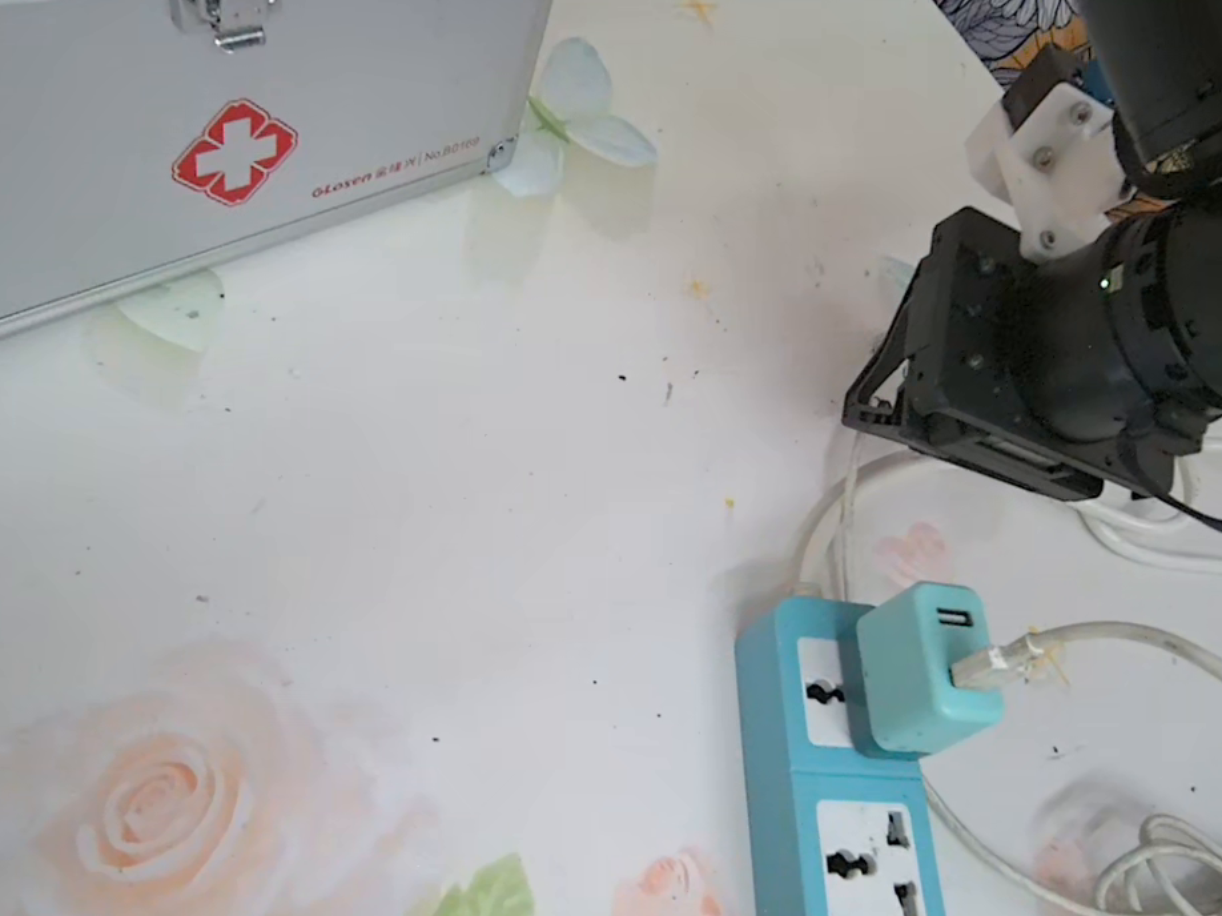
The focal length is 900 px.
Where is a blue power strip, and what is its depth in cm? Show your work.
Position in the image: (840, 832)
Endpoints: (757, 911), (940, 896)
Size in pixels = sqrt((940 - 757)**2 + (911 - 896)**2) = 184 px
Actual size ~ 5.7 cm
Depth = focal length * actual size / size in pixels = 900 * 5.7 / 184 = 27.9 cm
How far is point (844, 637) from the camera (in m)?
0.310
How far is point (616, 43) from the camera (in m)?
0.470
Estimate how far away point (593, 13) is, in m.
0.474
